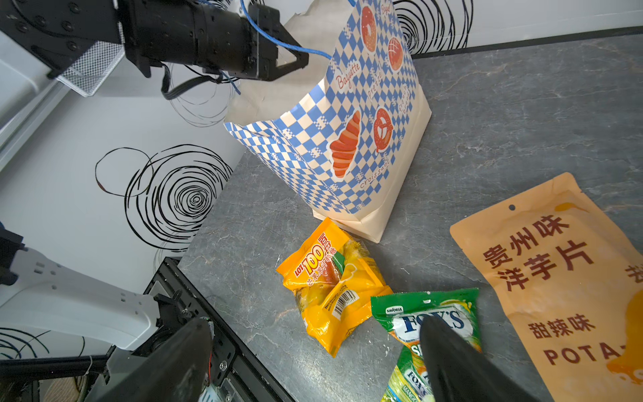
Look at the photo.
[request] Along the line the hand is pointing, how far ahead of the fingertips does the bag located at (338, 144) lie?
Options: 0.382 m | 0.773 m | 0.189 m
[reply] 0.189 m
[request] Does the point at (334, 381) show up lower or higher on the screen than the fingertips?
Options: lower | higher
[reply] lower
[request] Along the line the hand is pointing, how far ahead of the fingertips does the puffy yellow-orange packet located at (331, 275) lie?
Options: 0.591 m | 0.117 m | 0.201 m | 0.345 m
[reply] 0.201 m
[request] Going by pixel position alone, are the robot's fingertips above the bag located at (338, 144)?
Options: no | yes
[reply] no
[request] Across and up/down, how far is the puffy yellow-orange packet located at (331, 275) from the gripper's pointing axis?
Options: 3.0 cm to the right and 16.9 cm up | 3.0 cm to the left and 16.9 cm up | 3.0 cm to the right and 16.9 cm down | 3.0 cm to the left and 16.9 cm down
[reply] 3.0 cm to the right and 16.9 cm down
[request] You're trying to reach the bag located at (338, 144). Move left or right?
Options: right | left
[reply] right
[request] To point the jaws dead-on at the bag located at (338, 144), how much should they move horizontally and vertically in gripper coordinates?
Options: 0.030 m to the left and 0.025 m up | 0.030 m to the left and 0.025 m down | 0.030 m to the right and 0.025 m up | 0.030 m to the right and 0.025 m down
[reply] 0.030 m to the right and 0.025 m up
